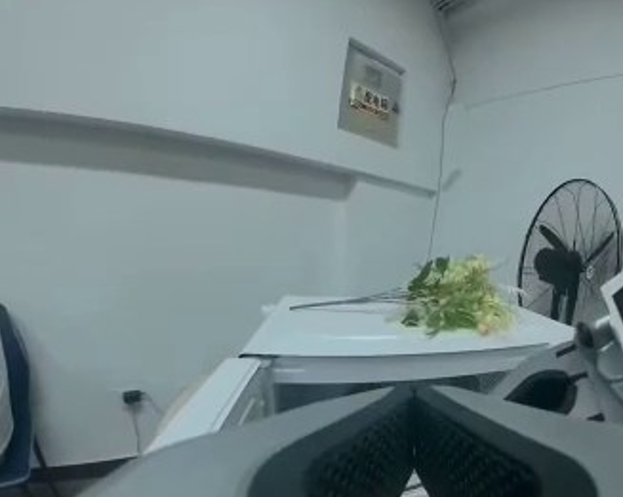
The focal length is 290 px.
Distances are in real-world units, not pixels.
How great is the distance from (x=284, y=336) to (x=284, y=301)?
0.17 meters

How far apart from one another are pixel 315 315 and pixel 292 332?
0.07 m

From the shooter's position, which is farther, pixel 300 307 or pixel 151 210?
pixel 151 210

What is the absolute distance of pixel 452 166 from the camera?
1789 mm

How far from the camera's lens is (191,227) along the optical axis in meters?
1.28

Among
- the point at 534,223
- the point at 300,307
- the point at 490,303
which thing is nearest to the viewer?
the point at 490,303

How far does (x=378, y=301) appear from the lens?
1.405 ft

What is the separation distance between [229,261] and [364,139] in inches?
36.62

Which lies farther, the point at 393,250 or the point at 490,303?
the point at 393,250

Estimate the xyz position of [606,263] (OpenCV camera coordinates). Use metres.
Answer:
(1.403, 0.078, 0.912)

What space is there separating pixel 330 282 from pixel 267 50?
3.966 ft

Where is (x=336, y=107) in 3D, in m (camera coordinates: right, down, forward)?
(0.096, -0.719, 1.409)

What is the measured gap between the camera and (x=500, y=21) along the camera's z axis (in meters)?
1.41

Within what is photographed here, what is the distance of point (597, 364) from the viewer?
0.327 feet

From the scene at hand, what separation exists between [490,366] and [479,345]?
0.03 m

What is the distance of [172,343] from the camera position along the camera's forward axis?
4.161 feet

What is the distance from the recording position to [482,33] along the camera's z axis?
5.044 feet

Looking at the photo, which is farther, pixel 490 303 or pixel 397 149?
pixel 397 149

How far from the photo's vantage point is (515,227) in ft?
4.56

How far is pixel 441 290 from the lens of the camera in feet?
1.20

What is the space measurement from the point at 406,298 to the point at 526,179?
4.965 ft

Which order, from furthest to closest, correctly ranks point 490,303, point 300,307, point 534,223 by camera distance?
point 534,223 → point 300,307 → point 490,303

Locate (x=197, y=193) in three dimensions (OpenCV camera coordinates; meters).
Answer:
(-0.497, -0.233, 1.281)
